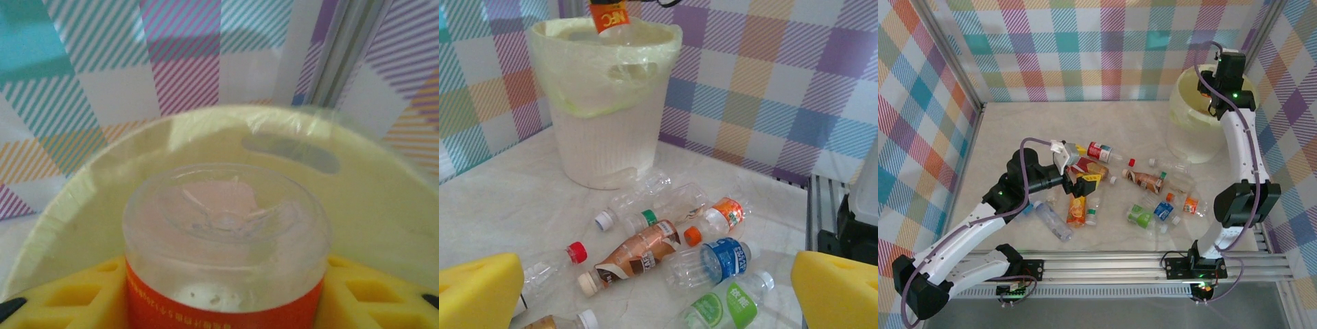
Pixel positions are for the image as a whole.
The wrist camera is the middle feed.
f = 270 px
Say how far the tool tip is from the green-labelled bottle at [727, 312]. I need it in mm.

About 297 mm.

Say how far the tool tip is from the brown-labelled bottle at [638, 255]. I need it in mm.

About 320 mm.

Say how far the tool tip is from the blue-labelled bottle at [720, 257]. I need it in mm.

About 333 mm.

